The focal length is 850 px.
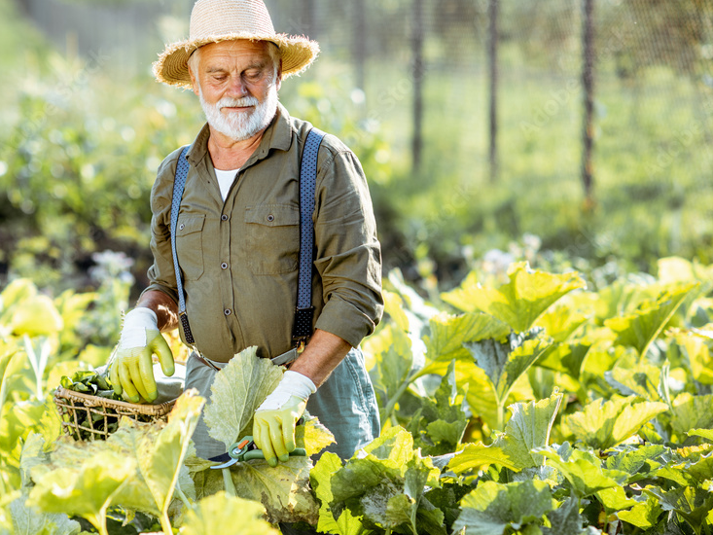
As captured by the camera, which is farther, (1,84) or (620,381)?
(1,84)

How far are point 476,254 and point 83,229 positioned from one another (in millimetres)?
2682

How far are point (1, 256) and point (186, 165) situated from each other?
376 cm

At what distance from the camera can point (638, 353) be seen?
7.69 feet

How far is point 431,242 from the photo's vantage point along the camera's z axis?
210 inches

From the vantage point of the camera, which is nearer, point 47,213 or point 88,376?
point 88,376

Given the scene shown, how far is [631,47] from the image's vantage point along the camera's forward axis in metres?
5.24

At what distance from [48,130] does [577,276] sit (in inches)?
206

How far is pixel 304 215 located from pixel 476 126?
5928 mm

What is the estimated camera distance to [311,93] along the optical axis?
5.61 meters

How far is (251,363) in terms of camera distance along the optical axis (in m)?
1.59

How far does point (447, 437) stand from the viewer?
187 cm

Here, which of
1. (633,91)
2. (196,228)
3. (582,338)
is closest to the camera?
(196,228)

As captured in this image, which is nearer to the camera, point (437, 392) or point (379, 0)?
point (437, 392)

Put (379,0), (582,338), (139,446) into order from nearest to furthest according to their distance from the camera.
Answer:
1. (139,446)
2. (582,338)
3. (379,0)

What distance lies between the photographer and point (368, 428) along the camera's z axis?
1.99m

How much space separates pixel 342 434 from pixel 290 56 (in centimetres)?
91

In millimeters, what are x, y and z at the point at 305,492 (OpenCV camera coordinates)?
(-96, 428, 1603)

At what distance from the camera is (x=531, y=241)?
12.5ft

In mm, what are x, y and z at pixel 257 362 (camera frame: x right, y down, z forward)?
(-190, 181, 1609)

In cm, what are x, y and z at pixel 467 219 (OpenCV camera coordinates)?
(74, -32, 568)

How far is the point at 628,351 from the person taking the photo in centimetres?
237

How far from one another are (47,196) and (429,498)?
4.82m
